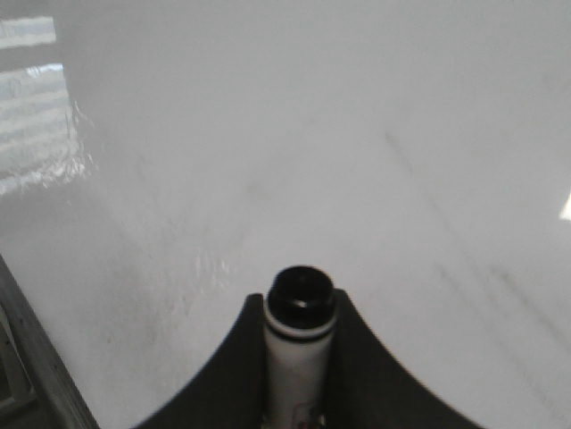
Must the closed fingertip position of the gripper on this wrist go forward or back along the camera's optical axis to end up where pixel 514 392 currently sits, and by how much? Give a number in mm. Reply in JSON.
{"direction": "forward", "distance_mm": 80}

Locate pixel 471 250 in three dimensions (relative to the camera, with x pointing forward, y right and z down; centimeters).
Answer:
(22.8, 9.5, 2.4)

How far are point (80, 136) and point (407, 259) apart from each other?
1.144ft

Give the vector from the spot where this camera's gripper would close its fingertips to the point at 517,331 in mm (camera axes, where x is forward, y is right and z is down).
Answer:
(89, 106, 27)

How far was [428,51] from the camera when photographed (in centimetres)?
28.4

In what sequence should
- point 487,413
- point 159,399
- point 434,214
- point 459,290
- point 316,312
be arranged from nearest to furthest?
point 316,312, point 487,413, point 459,290, point 434,214, point 159,399

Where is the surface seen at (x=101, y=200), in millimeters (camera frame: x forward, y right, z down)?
(383, -164, -4)

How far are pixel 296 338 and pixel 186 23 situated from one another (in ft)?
1.311

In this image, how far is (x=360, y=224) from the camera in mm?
261

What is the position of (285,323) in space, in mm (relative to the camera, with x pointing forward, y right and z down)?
(88, -1, 24)

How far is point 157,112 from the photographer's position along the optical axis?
394mm

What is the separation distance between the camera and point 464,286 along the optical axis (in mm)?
223

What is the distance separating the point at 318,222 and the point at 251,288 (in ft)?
0.198

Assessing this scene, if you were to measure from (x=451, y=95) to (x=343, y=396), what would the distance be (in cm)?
23.4

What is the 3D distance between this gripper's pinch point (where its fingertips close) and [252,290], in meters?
0.165

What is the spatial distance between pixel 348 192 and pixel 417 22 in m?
0.126

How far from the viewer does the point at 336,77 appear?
0.312m

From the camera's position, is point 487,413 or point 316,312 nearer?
point 316,312

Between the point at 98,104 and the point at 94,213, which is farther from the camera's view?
the point at 98,104

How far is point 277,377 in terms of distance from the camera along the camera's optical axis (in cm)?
9.4

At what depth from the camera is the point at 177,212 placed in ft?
1.100

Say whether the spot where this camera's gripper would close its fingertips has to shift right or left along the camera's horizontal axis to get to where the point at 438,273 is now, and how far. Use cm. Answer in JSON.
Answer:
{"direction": "right", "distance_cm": 7.8}

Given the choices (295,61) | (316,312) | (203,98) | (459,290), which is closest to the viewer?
(316,312)

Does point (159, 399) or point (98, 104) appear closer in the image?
point (159, 399)

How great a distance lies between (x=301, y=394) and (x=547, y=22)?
258mm

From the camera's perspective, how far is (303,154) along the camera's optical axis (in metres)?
0.301

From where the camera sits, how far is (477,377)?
20.6 centimetres
